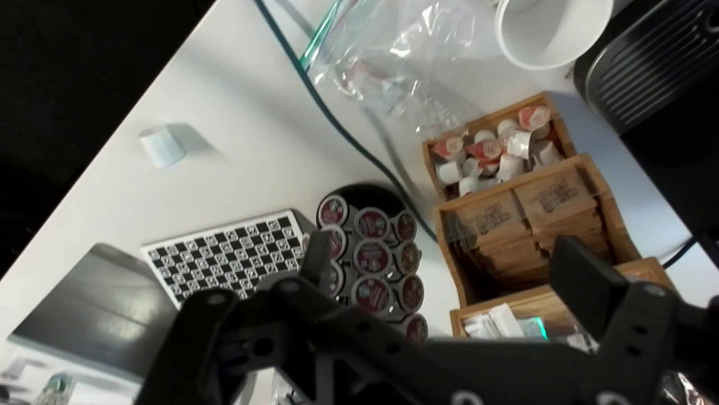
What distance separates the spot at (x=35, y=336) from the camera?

~1021 mm.

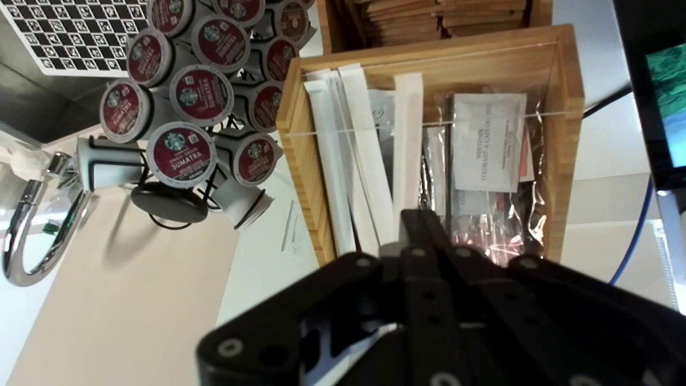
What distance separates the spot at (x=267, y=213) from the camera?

~779 mm.

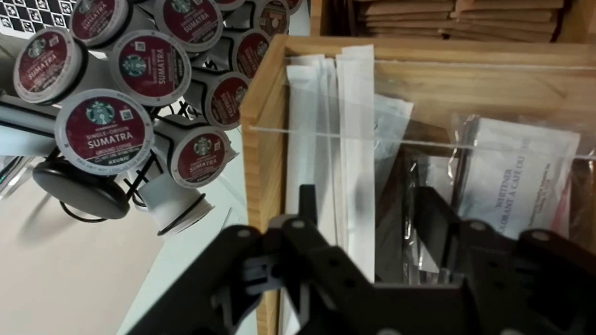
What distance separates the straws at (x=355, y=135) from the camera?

~174 mm.

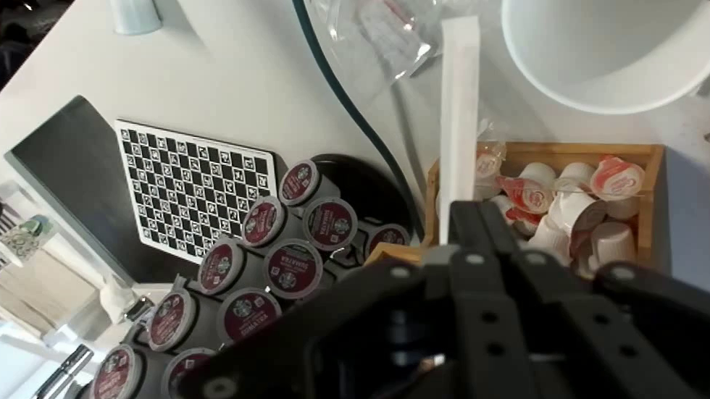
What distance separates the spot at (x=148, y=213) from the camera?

~816 mm.

